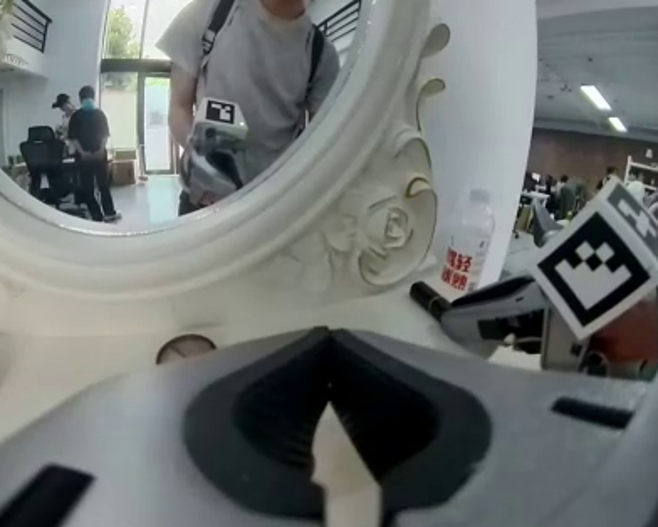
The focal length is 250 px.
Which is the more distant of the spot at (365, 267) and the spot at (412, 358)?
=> the spot at (365, 267)
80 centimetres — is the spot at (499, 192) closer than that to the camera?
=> yes
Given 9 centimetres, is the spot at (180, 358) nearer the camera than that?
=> no
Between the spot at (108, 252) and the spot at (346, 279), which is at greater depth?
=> the spot at (346, 279)
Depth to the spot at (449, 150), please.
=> 27.9 centimetres
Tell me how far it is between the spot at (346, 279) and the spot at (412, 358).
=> 19.6 centimetres
